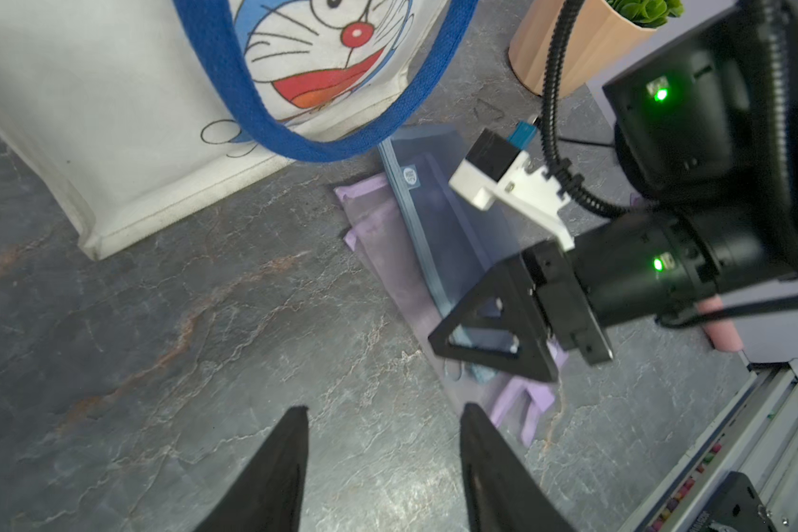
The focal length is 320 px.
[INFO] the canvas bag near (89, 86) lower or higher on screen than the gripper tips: higher
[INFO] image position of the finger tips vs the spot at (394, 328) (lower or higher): lower
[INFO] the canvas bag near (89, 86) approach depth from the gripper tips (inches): 3
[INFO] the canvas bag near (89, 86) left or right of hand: left
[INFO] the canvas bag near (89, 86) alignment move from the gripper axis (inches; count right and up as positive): [-4, 3]
